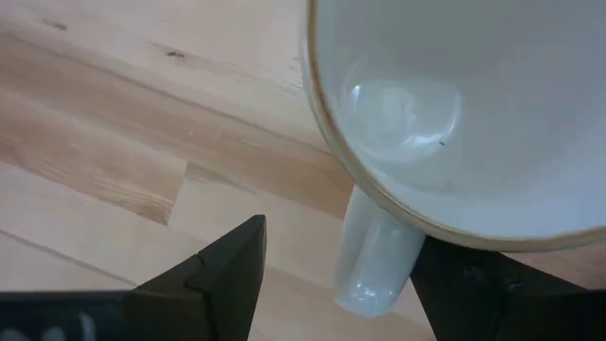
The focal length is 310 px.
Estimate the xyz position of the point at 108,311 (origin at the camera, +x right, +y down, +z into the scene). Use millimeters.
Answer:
(-23, 16, 36)

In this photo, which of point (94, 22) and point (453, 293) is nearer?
point (453, 293)

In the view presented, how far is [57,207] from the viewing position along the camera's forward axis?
0.199 m

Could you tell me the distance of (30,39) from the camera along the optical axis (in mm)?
191

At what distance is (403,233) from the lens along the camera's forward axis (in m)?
0.080

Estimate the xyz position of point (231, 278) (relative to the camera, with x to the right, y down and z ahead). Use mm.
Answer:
(-17, 24, 70)

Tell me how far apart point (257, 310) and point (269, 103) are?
130mm

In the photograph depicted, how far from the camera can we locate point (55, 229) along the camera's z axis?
0.200 meters

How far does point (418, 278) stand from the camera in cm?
9.2

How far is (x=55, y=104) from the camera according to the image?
19.3 centimetres

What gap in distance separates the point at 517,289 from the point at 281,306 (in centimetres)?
16.0

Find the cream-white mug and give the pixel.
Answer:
(454, 104)

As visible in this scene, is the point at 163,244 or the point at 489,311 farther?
the point at 163,244

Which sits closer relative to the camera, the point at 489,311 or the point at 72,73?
the point at 489,311

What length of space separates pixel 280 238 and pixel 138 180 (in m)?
0.097

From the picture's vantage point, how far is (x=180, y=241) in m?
0.195

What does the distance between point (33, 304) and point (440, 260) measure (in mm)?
80

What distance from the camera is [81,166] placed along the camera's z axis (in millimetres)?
196
